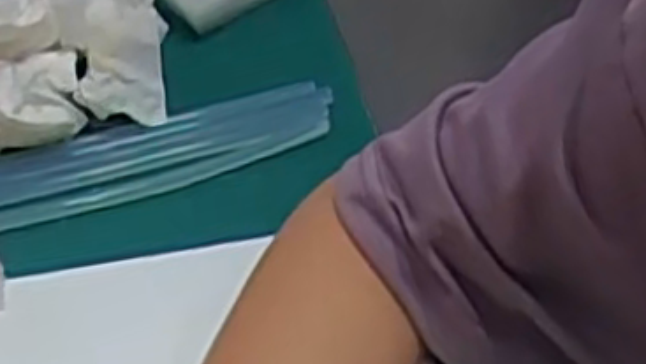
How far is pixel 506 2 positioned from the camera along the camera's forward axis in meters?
1.506

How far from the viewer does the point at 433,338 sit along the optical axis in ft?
1.297

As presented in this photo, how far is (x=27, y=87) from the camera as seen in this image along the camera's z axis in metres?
0.531

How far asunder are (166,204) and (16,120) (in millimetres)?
78

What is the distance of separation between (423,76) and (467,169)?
1190 millimetres

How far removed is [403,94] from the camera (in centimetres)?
153.7

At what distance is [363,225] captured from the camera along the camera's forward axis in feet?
1.269

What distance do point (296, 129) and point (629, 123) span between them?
225 mm

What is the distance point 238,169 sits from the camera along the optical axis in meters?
0.511

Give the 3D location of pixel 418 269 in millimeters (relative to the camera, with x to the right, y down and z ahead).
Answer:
(30, 28, 382)

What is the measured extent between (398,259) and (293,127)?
15.5cm

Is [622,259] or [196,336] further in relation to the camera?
[196,336]

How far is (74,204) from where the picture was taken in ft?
1.650

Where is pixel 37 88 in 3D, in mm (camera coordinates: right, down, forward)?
(-132, -43, 534)

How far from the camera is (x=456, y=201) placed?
362 mm

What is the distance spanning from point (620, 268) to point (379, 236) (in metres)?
0.078

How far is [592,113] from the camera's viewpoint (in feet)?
1.078

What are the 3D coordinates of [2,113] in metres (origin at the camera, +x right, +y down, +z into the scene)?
(-0.140, -0.030, 0.502)

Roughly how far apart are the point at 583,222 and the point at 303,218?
0.103 metres
